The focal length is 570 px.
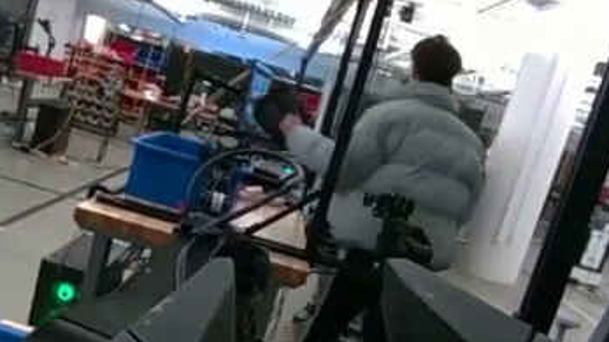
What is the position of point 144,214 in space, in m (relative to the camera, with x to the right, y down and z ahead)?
(-0.545, 0.150, 1.907)

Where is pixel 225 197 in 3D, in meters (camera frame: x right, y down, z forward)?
(-0.273, 0.091, 1.943)

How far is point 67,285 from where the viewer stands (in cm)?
213.0

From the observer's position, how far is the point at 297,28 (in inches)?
222.41

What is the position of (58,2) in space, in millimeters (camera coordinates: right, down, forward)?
(-2493, -1708, 5658)

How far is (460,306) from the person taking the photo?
84 millimetres

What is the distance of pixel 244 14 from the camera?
5632mm

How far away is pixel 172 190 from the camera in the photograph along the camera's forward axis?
2.08 meters

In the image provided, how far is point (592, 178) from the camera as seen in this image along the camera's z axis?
732 millimetres

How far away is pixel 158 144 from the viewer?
223.9cm

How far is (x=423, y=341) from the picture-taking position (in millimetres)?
86

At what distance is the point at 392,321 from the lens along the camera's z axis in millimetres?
101
